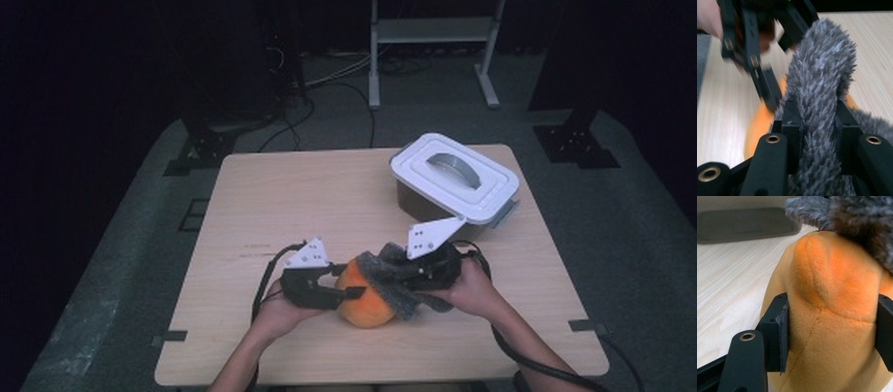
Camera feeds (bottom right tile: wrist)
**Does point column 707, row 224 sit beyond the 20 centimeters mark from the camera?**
yes

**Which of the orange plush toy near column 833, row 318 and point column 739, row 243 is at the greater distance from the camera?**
Point column 739, row 243 is the more distant one.

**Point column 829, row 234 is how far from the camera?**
Estimated at 9.3 centimeters.

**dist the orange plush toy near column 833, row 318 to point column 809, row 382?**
Straight line: 3.1 centimeters.

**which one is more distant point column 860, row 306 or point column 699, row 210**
Point column 699, row 210 is more distant.

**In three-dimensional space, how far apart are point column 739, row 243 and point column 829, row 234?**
approx 25.9 centimeters

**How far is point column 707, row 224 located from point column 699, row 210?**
Roughly 2.2 centimeters.

